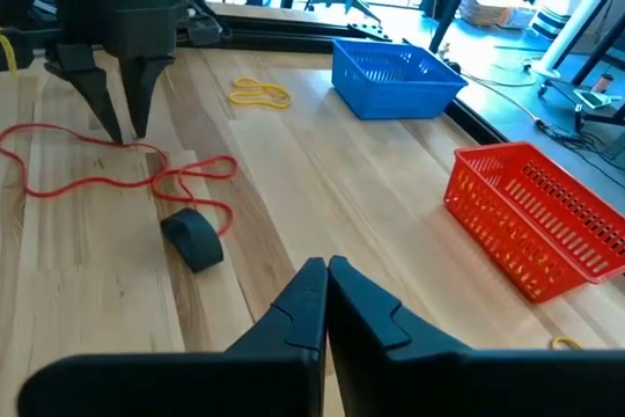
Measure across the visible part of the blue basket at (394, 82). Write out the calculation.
Actual size ~ 16.5 cm
Opposite edges: (333, 78), (466, 85)
Apparent size = sqrt((466 - 333)**2 + (85 - 78)**2) = 133 px
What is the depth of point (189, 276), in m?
0.258
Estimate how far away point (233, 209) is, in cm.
31.1
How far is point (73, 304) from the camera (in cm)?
22.7
